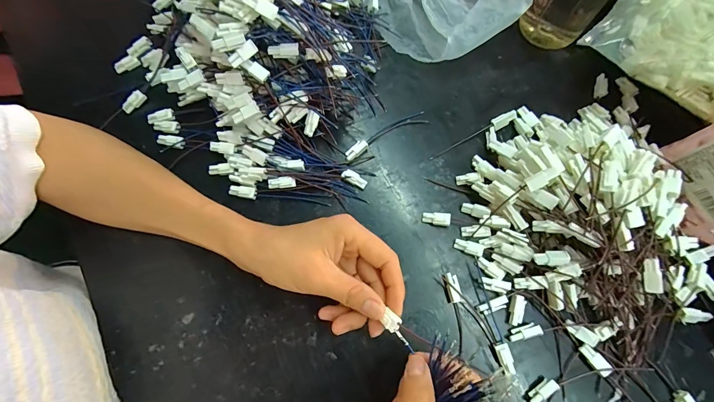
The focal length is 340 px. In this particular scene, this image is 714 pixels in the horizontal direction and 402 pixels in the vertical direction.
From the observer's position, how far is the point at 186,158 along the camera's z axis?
0.325m

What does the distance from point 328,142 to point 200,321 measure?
0.199 m

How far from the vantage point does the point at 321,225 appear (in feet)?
0.816

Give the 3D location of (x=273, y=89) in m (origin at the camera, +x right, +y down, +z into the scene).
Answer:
(-0.072, -0.097, 0.292)

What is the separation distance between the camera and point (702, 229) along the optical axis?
0.296 metres

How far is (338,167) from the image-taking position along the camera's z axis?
31.8cm

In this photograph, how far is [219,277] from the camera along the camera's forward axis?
0.965 ft

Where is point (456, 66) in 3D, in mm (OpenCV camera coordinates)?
(109, -147, 365)

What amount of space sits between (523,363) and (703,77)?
0.951 ft

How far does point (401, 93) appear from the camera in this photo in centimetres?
35.2

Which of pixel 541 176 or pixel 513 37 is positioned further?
pixel 513 37

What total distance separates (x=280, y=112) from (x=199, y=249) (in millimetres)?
140

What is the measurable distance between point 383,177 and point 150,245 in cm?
21.8

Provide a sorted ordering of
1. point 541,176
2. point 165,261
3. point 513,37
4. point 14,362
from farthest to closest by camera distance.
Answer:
point 513,37 > point 165,261 > point 541,176 > point 14,362

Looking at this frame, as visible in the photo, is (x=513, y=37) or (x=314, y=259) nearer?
(x=314, y=259)

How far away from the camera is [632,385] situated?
0.272 meters

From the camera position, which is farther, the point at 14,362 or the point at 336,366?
the point at 336,366

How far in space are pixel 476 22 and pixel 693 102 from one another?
0.679 feet

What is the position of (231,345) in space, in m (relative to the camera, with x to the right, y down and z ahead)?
(-0.104, 0.120, 0.280)

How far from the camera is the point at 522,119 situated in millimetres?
337

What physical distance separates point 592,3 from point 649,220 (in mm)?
225

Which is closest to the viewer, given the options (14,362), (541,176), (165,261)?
(14,362)

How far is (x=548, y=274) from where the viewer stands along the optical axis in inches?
10.74
